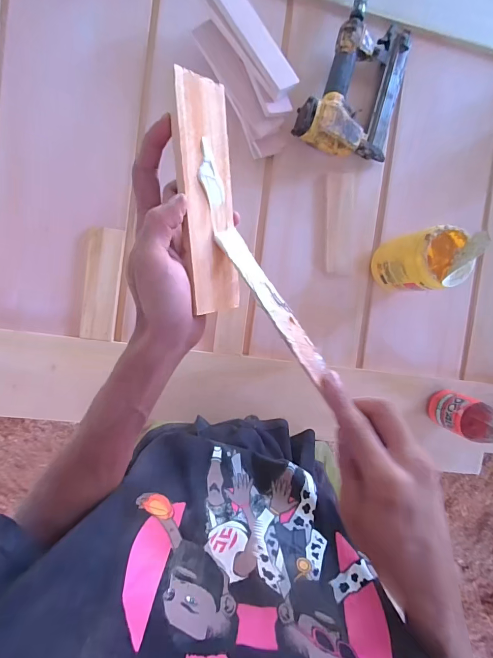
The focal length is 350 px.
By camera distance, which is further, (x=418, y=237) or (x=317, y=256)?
(x=317, y=256)

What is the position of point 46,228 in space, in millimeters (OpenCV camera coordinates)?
(-320, -161, 556)

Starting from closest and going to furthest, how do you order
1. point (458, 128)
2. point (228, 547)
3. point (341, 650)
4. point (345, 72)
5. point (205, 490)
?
1. point (341, 650)
2. point (228, 547)
3. point (205, 490)
4. point (345, 72)
5. point (458, 128)

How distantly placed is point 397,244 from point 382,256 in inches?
1.69

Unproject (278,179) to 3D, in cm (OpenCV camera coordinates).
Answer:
(5.5, -25.8, 60.0)

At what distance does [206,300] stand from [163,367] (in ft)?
0.216

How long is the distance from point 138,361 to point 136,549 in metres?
0.157

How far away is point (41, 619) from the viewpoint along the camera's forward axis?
0.728 feet

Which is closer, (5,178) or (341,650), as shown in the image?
(341,650)

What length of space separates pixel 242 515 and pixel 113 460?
0.157 meters

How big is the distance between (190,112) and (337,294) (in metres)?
0.441

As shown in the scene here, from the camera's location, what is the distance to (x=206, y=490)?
0.394 m

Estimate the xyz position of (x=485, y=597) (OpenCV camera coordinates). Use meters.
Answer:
(1.174, 1.316, 1.706)

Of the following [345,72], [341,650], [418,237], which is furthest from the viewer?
[345,72]

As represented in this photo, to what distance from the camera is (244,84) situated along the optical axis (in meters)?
0.545

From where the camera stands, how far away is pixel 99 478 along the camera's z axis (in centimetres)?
31.4

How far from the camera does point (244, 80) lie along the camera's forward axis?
543 millimetres

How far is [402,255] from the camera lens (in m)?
0.547

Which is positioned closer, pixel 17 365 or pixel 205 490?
pixel 205 490

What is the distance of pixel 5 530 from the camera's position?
283 millimetres

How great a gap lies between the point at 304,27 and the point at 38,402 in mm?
776

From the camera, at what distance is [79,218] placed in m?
0.577

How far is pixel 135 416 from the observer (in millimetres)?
305
